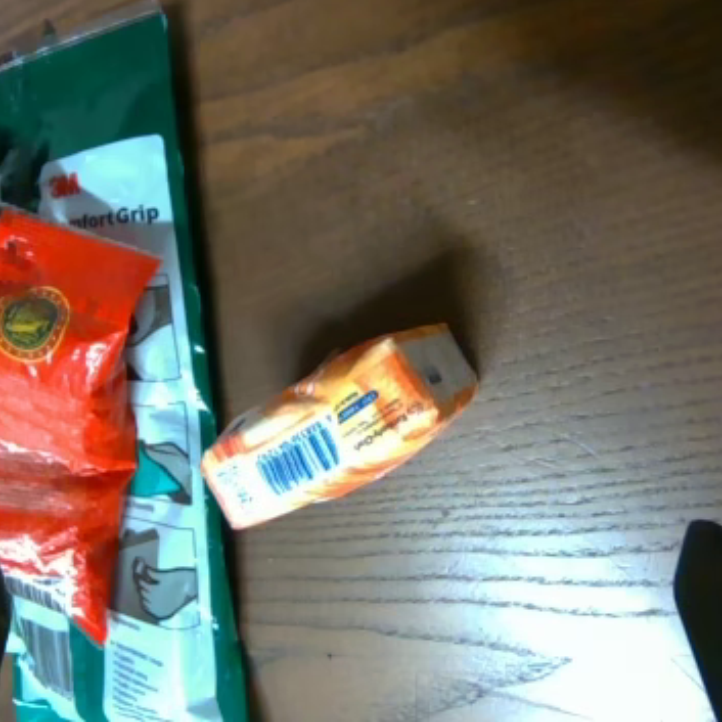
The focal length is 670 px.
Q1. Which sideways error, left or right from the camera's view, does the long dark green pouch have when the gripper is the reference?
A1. Left

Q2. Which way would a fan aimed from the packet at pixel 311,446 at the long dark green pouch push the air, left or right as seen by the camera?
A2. Left

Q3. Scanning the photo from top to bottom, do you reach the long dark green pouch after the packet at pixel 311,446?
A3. No

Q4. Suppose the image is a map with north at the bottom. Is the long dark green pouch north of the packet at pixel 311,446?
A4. No

